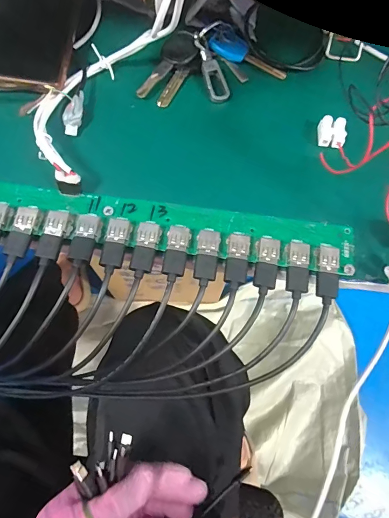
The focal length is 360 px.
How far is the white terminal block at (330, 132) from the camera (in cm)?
27.5
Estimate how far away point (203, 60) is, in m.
0.275
